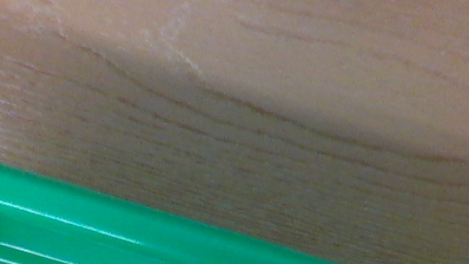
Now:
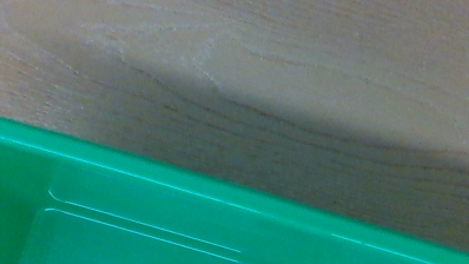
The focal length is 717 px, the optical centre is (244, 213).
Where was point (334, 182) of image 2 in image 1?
[360, 207]
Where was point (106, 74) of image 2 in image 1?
[37, 54]
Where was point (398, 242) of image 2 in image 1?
out of view
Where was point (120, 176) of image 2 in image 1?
[16, 213]
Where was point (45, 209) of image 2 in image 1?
out of view
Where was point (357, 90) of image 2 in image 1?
[394, 76]
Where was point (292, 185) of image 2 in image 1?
[301, 212]
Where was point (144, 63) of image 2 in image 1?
[91, 38]
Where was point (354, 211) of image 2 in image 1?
[389, 249]
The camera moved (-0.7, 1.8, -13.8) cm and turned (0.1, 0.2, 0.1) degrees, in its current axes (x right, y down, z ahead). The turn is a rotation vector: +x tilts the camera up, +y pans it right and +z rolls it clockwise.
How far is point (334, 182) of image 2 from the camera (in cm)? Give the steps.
Same point in image 1: (360, 207)
Lens distortion: small
With the camera's turn undone = (360, 207) rotated by (-0.1, -0.2, -0.1) degrees = (357, 208)
Disparity in y = 208 - 182 = 26 px
Pixels from centre = 208 - 213 = -5 px
Depth = (focal length * move down - pixels from centre * move ahead) / disparity = (717 * 1.8 - (-5) * (-13.8)) / 26 = (1290.6 - 69) / 26 = 1221.6 / 26 = 47.0 cm
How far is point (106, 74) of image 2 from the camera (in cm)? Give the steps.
Same point in image 1: (37, 54)
Lens distortion: small
With the camera's turn undone = (37, 54) rotated by (-0.1, -0.2, -0.1) degrees = (34, 56)
Disparity in x = 34 - 106 = -72 px
Pixels from centre = 34 - 244 = -210 px
Depth = (focal length * move right - pixels from centre * move ahead) / disparity = (717 * (-0.7) - (-210) * (-13.8)) / (-72) = (-501.9 - 2898) / (-72) = -3399.9 / (-72) = 47.2 cm
